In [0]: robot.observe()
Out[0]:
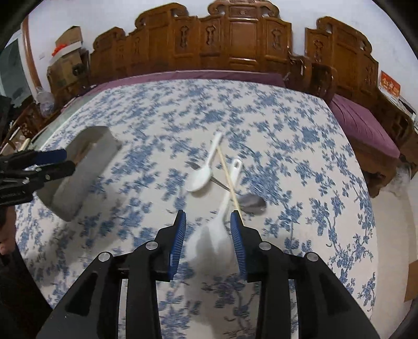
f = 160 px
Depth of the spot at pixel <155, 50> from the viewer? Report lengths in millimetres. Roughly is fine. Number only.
1013
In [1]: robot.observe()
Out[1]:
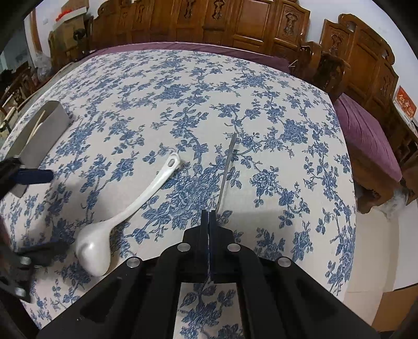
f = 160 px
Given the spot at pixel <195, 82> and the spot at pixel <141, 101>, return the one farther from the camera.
spot at pixel <195, 82>
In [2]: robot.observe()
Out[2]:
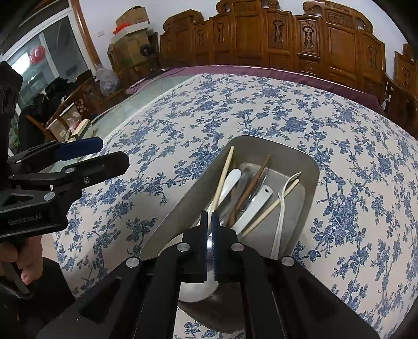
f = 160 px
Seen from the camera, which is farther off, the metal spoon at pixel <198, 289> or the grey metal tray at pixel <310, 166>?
grey metal tray
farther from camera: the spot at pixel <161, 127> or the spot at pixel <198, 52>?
spot at pixel <198, 52>
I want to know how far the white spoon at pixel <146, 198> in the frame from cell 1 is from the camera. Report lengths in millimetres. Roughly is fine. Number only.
163
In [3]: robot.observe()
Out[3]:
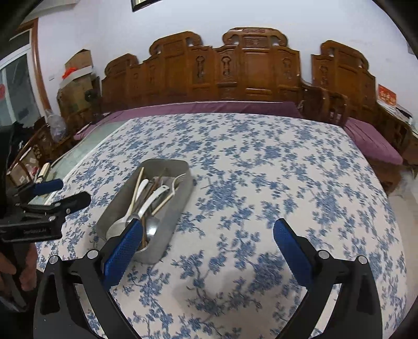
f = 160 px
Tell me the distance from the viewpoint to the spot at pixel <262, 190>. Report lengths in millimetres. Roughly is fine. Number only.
315
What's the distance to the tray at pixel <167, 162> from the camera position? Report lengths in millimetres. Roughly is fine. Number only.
346
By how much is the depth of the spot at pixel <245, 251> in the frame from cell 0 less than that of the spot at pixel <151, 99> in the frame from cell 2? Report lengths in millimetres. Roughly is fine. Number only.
471
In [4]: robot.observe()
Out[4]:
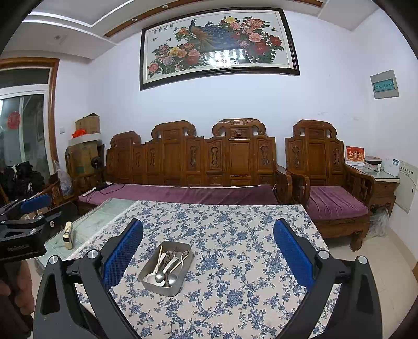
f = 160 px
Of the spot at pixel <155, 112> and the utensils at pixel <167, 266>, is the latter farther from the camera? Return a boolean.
False
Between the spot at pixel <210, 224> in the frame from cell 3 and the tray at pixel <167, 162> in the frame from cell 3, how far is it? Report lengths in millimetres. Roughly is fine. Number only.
165
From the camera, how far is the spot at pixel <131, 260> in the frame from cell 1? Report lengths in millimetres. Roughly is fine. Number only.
66
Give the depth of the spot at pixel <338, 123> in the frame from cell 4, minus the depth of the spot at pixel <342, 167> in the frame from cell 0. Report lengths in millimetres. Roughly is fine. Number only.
976
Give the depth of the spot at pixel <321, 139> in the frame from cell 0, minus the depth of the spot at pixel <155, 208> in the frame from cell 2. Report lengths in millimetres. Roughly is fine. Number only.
65
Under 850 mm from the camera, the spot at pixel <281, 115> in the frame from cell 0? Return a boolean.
True
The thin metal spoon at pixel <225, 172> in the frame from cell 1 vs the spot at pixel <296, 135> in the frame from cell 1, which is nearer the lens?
thin metal spoon at pixel <225, 172> in the frame from cell 1
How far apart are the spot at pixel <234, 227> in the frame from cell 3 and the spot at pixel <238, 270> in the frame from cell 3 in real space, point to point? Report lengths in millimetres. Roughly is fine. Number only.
77
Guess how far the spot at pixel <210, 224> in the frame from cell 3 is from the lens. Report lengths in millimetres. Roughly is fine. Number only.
271
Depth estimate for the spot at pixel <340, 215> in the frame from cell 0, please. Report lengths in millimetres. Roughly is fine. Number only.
183
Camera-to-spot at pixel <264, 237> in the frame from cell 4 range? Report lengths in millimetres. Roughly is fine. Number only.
610
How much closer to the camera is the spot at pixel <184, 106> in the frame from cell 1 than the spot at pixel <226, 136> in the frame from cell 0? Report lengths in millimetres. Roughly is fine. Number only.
63
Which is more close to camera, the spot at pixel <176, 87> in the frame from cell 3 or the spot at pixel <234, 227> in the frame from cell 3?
spot at pixel <234, 227> in the frame from cell 3
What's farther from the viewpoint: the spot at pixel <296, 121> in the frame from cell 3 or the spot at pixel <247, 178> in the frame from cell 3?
spot at pixel <296, 121> in the frame from cell 3
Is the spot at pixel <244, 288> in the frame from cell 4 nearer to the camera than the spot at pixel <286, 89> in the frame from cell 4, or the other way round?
spot at pixel <244, 288> in the frame from cell 4
